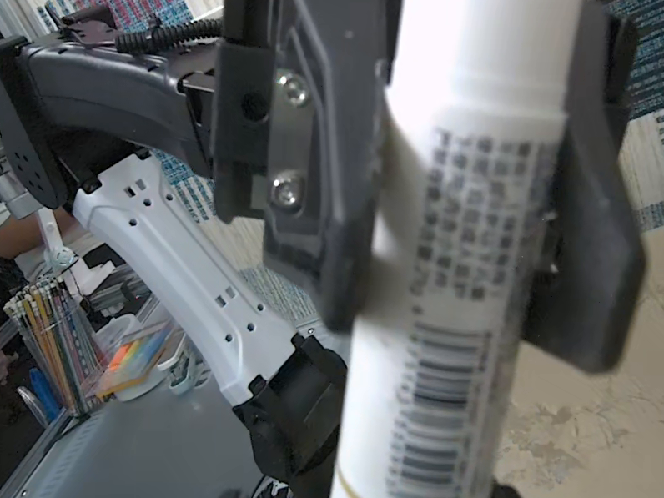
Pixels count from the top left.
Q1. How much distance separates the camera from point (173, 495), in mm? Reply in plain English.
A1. Point (173, 495) appears at a camera distance of 640mm.

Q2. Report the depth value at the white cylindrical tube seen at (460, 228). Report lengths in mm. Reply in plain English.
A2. The white cylindrical tube seen at (460, 228) is at a depth of 68mm.

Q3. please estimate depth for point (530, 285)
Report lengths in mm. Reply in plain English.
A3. The distance between the lens and point (530, 285) is 75mm.

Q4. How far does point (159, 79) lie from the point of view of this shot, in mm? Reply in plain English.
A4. In this image, the depth of point (159, 79) is roughly 287mm.

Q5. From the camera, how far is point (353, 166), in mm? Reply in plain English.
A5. From the lens, point (353, 166) is about 64mm away.

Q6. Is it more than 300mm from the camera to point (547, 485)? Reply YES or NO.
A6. YES

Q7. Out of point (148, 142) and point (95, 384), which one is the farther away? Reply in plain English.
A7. Checking point (148, 142) against point (95, 384), the farther from the camera turns out to be point (95, 384).

